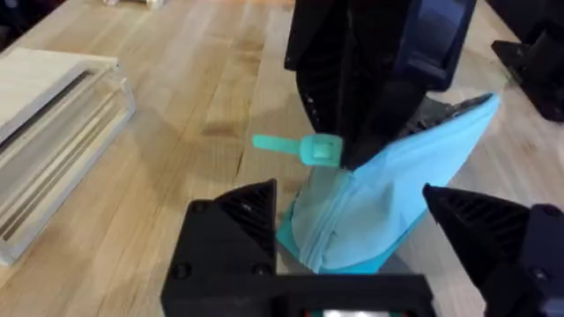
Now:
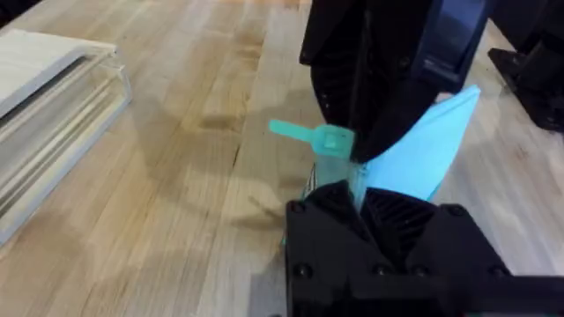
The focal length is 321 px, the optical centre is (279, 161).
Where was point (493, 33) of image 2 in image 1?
[495, 25]
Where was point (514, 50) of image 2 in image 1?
[518, 41]
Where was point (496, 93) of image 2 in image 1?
[501, 87]
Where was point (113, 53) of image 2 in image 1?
[115, 66]
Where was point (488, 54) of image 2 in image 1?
[492, 46]
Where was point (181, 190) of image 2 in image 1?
[186, 199]
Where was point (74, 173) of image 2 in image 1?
[82, 186]
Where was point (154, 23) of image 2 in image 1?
[155, 33]
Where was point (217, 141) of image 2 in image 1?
[220, 148]
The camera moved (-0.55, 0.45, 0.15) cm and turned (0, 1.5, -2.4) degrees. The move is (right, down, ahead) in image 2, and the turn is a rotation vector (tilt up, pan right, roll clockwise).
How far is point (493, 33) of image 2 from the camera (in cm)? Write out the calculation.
Match in image 1: (495, 25)
Lens distortion: small
With the camera's turn undone = (495, 25) rotated by (0, -1.5, 2.4) degrees = (488, 36)
Disparity in x = 488 − 493 = -5 px, too small to triangulate
Depth ≈ 56.6 cm
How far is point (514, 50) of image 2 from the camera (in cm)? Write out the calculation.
Match in image 1: (518, 41)
Lens distortion: small
With the camera's turn undone = (518, 41) rotated by (0, -1.5, 2.4) degrees = (510, 53)
Disparity in x = 510 − 514 = -4 px, too small to triangulate
Depth ≈ 53.1 cm
